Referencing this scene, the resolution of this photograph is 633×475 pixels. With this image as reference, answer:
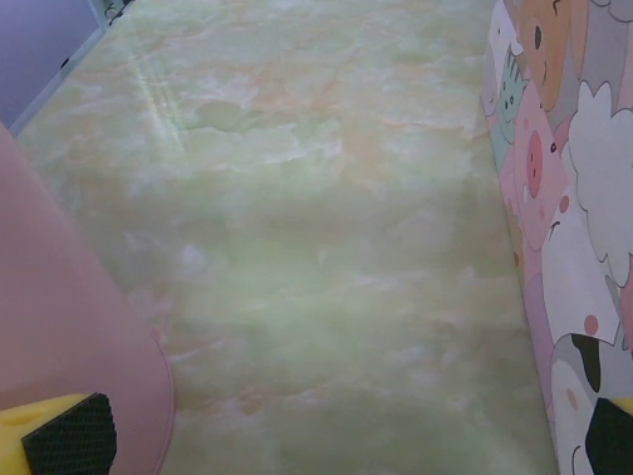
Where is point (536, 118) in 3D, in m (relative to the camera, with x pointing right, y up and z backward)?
(0.073, 0.039, -0.159)

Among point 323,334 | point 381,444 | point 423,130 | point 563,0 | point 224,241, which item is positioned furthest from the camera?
point 423,130

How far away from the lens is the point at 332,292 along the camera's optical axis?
19.5 cm

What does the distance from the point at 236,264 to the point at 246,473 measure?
84 mm

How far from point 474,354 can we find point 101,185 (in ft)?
0.640

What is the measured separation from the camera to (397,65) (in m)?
0.293

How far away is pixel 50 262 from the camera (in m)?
0.112

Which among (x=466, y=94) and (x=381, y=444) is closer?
(x=381, y=444)

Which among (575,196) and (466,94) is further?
(466,94)

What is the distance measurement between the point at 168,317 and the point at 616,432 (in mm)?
158

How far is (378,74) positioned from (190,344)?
190 millimetres

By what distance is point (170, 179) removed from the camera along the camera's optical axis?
25.0 cm

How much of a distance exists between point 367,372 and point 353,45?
22.2 centimetres

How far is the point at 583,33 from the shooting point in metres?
0.118

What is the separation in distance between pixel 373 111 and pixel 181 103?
113 mm

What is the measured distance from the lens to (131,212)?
237mm

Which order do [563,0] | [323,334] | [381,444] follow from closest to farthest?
[563,0], [381,444], [323,334]

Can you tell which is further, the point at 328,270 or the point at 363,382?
the point at 328,270

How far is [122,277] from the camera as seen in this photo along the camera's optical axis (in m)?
0.212

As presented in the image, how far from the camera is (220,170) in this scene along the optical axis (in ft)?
0.819

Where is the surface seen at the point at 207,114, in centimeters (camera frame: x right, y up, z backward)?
(-6.1, 6.9, -28.2)

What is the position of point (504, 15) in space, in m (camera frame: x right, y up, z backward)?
(0.078, 0.092, -0.199)

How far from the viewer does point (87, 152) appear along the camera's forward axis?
0.271 m
